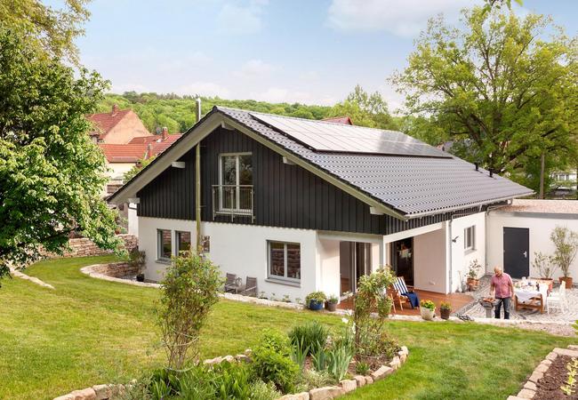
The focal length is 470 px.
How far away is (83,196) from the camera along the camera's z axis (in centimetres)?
676

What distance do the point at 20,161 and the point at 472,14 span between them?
129 ft

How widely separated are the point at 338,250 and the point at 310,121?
696cm

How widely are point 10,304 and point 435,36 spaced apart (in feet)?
124

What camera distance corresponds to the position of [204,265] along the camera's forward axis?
20.2 feet

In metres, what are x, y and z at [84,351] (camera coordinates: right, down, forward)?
(-3.53, 2.62, 8.17)

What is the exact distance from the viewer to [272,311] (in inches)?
489

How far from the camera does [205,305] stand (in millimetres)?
6250

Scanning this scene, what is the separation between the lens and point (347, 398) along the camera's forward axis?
21.4ft

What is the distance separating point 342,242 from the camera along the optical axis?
17.1 meters

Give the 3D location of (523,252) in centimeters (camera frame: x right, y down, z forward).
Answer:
(982, 222, 1980)

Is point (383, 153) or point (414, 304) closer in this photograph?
point (414, 304)

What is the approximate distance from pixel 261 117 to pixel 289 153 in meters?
3.44

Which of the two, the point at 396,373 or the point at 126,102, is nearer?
the point at 396,373

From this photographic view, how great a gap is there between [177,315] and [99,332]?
434 cm

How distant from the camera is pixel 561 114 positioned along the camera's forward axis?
106 ft

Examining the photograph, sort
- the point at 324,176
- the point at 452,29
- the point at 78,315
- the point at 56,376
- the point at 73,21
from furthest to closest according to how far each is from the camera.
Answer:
the point at 452,29, the point at 73,21, the point at 324,176, the point at 78,315, the point at 56,376

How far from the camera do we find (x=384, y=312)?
794 centimetres

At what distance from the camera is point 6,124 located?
705 cm

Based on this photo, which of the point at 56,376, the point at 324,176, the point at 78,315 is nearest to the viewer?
the point at 56,376

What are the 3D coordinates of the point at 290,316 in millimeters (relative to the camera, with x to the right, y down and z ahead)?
(33, 2933, 11852)

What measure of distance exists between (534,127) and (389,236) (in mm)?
25586

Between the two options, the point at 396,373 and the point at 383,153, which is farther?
the point at 383,153
